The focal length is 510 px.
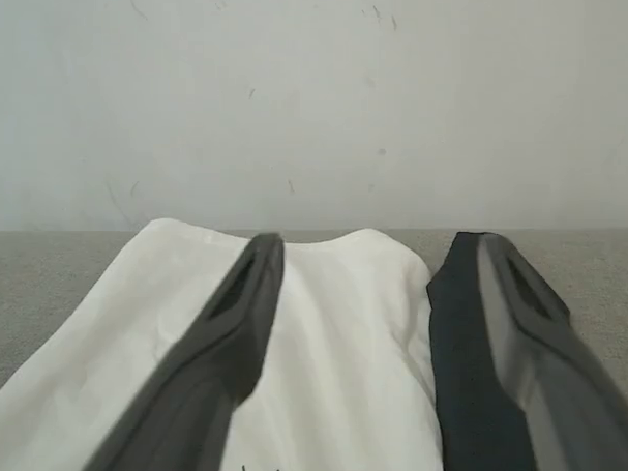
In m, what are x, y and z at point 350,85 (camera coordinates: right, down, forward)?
(0.041, -0.174, 0.581)

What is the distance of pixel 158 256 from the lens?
0.47 m

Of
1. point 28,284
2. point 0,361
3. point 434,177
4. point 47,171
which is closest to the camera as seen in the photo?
point 0,361

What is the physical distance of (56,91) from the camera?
2.242 feet

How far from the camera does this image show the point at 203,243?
501 mm

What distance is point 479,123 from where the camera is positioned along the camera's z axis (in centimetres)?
56.7

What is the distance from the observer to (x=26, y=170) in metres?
0.77

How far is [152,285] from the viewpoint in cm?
44.4

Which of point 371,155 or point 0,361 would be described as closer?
point 0,361

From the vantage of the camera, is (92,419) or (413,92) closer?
(92,419)

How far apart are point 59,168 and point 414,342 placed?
0.60m

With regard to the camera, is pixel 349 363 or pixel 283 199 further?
pixel 283 199

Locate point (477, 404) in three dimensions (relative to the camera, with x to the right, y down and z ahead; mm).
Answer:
(92, 95, 288)

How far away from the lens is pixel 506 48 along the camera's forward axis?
514 millimetres

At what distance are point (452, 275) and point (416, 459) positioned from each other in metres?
0.16

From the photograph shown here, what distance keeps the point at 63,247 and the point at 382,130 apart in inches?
14.60

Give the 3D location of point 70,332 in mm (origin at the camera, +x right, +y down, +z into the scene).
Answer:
(-170, 67, 390)

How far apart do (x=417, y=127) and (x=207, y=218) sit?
0.32m

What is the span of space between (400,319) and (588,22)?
0.38m

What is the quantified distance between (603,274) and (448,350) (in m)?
0.18

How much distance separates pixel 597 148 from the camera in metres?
0.55

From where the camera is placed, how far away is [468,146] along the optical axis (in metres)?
0.59

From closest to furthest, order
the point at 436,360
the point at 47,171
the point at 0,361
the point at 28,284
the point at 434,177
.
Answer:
the point at 436,360
the point at 0,361
the point at 28,284
the point at 434,177
the point at 47,171
